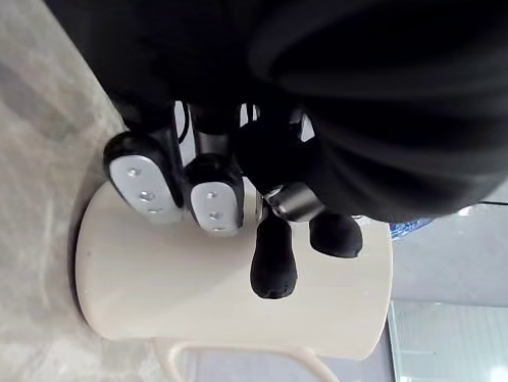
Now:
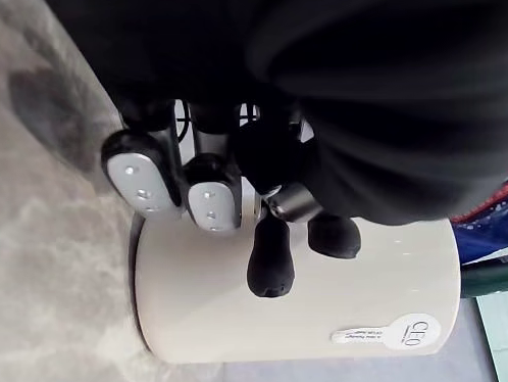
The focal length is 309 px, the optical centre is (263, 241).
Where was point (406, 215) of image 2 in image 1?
on the gripper
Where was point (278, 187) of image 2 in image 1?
on the gripper
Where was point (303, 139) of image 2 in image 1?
on the gripper
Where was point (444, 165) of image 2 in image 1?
on the gripper
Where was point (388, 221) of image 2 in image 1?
on the gripper
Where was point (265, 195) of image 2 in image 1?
on the gripper
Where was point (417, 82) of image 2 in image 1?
on the gripper
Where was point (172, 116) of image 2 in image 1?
on the gripper
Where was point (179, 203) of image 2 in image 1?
on the gripper
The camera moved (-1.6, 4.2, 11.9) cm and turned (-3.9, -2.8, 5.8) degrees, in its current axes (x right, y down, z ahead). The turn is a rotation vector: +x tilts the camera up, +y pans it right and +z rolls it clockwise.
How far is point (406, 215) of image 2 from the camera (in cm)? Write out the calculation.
Match in image 1: it moves with the camera, so can't triangulate
Depth ≈ 8.0 cm
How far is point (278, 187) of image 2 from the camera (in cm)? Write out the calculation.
Match in image 1: it moves with the camera, so can't triangulate
Depth ≈ 10.3 cm
